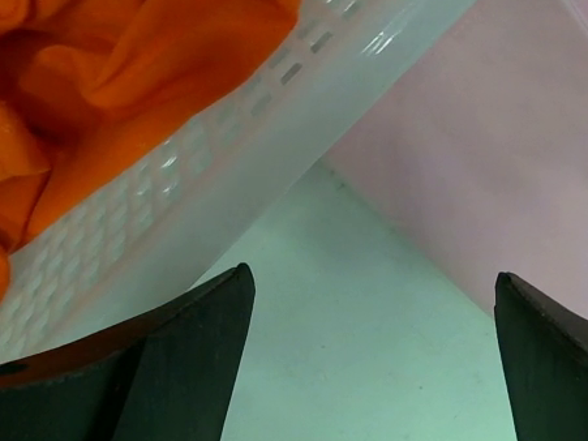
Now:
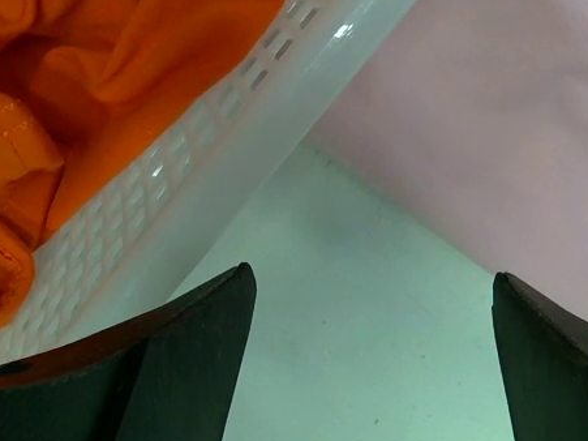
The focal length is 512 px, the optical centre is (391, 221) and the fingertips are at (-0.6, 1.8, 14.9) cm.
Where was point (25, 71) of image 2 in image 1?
[16, 66]
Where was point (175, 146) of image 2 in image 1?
[165, 165]
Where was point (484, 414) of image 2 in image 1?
out of view
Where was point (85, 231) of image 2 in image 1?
[64, 243]
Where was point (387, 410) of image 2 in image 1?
[379, 438]
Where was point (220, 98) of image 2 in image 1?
[219, 119]
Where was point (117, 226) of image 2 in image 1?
[97, 244]
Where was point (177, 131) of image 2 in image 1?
[170, 147]
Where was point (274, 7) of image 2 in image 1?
[284, 28]
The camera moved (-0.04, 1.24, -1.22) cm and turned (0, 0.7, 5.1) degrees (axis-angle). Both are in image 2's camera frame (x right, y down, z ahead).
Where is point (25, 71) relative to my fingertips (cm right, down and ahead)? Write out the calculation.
Match in image 1: (16, 66)
Lens distortion: small
Without the rotation = (16, 66) rotated by (0, -0.7, -5.1) degrees = (-6, 99)
Parallax in x = -6 - 25 = -31 px
Pixels from centre = -6 - 391 = -397 px
Depth = (focal length × move right - pixels from centre × move ahead) / parallax = (512 × (-0.04) - (-397) × (-1.22)) / (-31) = (-20.48 - 484.34) / (-31) = -504.82 / (-31) = 16.3 cm
Right of the camera ≈ -11.8 cm
Down from the camera ≈ -4.8 cm
From the fingertips = (right, down, depth) - fingertips = (-11.8, -4.8, 16.3) - (-0.6, 1.8, 14.9) = (-11.2, -6.6, 1.4) cm
Is that point where the fingertips would close? no
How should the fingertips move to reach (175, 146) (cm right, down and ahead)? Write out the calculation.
Match in image 1: (165, 165)
Lens distortion: small
Without the rotation = (165, 165) rotated by (0, -0.7, -5.1) degrees = (153, 185)
Parallax in y = 185 - 146 = 39 px
Pixels from centre = 185 - 221 = -36 px
Depth = (focal length × move down - pixels from centre × move ahead) / parallax = (512 × 1.24 - (-36) × (-1.22)) / 39 = (634.88 - 43.92) / 39 = 590.96 / 39 = 15.2 cm
Right of the camera = (x - centre x) × depth / focal length = (175 - 391) × 15.2 / 512 = -6.4 cm
Down from the camera = (y - centre y) × depth / focal length = (146 - 221) × 15.2 / 512 = -2.2 cm
From the fingertips = (right, down, depth) - fingertips = (-6.4, -2.2, 15.2) - (-0.6, 1.8, 14.9) = (-5.8, -4.0, 0.3) cm
Is that point where the fingertips would close? no
